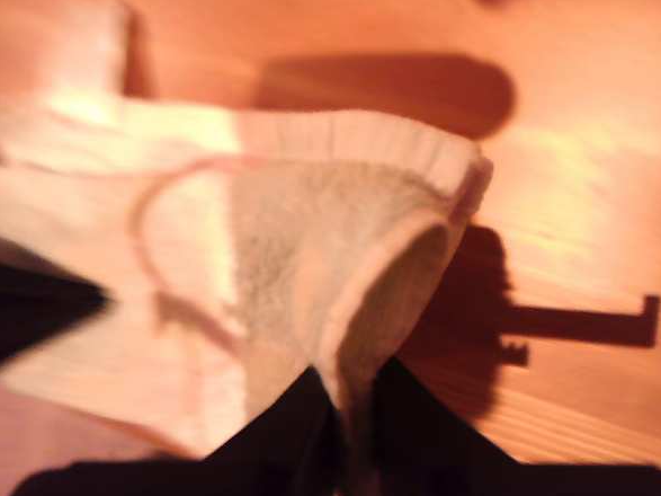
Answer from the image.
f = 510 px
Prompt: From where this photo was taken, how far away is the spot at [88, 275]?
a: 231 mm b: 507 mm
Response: a

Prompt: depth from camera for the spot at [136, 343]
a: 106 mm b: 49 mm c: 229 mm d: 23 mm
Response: c

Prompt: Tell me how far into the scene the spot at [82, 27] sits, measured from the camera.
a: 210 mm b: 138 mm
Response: a

